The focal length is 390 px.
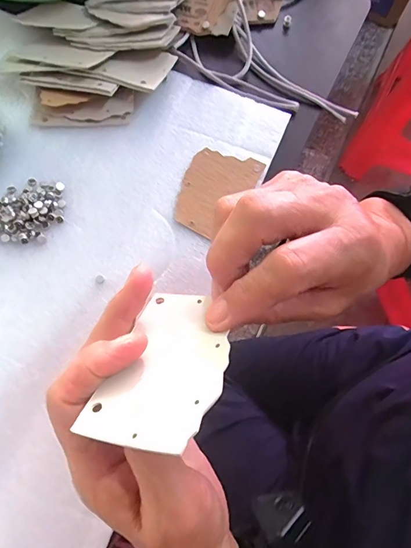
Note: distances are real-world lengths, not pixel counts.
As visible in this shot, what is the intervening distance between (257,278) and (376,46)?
157.3cm

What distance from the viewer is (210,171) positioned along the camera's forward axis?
31.5cm

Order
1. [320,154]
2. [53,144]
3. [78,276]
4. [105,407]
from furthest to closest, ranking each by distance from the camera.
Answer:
1. [320,154]
2. [53,144]
3. [78,276]
4. [105,407]

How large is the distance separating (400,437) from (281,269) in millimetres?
219

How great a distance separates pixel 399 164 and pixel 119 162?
0.902m

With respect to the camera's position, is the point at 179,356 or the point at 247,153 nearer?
the point at 179,356

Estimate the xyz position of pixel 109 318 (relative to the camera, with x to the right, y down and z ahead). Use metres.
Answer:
(-0.047, 0.022, 0.188)

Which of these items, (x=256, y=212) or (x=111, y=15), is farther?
(x=111, y=15)

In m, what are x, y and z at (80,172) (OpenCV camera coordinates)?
(-0.103, -0.084, 0.318)

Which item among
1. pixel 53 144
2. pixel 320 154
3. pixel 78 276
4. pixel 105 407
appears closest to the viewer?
pixel 105 407

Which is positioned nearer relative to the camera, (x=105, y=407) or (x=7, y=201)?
(x=105, y=407)

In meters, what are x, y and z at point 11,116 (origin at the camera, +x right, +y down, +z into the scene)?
(-0.168, -0.136, 0.334)

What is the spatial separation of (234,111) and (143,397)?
263mm

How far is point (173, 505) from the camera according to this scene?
15.9 cm

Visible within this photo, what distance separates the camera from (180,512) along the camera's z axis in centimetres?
15.9

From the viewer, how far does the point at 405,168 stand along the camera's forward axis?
989mm

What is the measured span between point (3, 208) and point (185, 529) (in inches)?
10.29

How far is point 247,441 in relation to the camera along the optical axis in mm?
426

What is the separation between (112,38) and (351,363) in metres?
0.389

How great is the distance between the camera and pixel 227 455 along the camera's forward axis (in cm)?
41.1

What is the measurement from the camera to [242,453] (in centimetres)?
41.6

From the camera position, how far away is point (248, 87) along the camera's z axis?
0.345m

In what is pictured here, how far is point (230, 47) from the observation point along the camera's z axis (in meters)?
0.361
